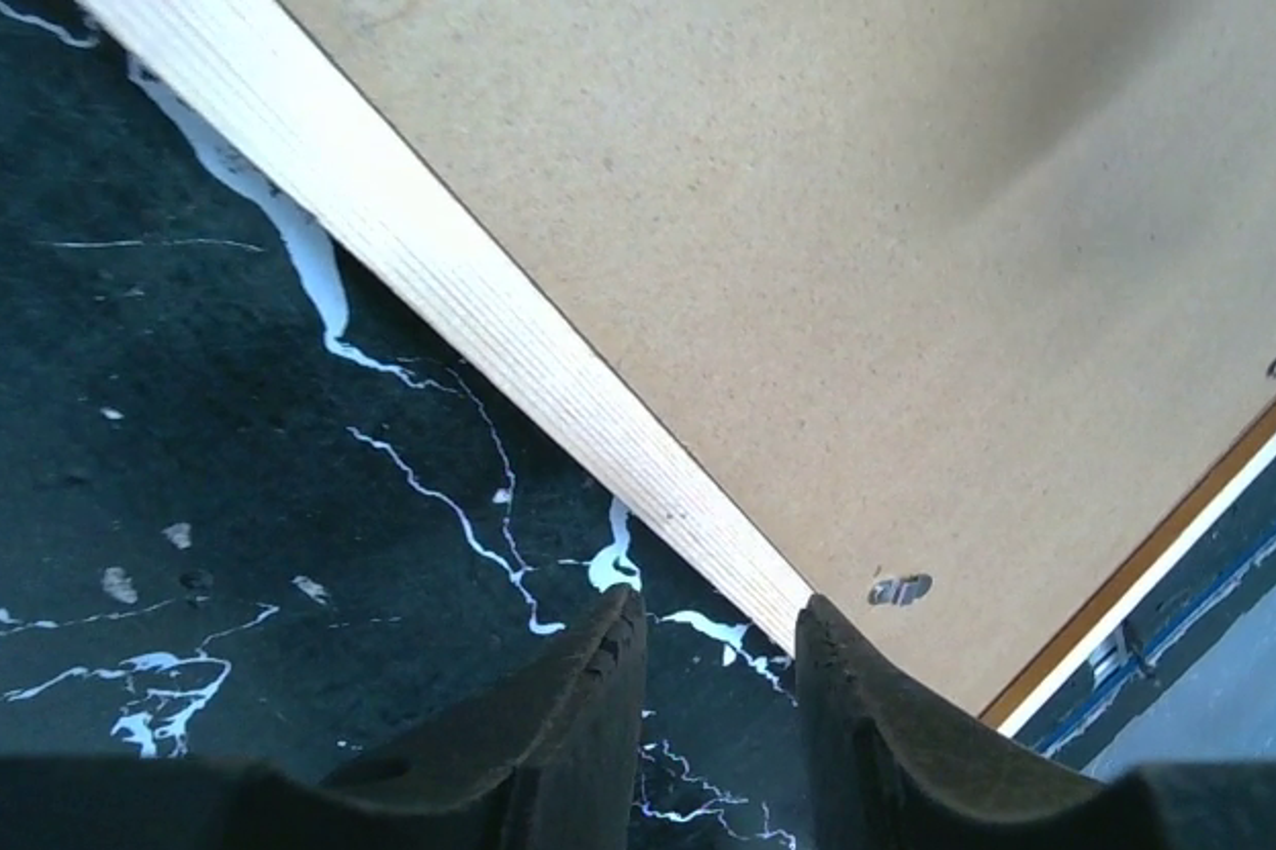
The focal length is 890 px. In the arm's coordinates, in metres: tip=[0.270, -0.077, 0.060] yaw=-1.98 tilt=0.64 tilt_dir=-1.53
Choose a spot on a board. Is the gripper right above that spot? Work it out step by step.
Board: at (888, 264)
Where the gripper would land: (628, 513)
Error right in the picture ≈ 0.063 m
Error up in the picture ≈ 0.036 m
Picture right, in the arm's axes = (cos(yaw), sin(yaw)) = (cos(-1.98), sin(-1.98)) = (-0.398, -0.917)
Picture up, in the arm's axes = (-sin(yaw), cos(yaw)) = (0.917, -0.398)
Move = error right · picture right + error up · picture up = 0.063 · (-0.398, -0.917) + 0.036 · (0.917, -0.398) = (0.008, -0.072) m
Target = tip + move = (0.270, -0.077) + (0.008, -0.072) = (0.278, -0.149) m
Length of the move = √(0.008² + (-0.072)²) = 0.072 m
Lined up (within 0.02 m)? 0.072 ≥ 0.02, so no
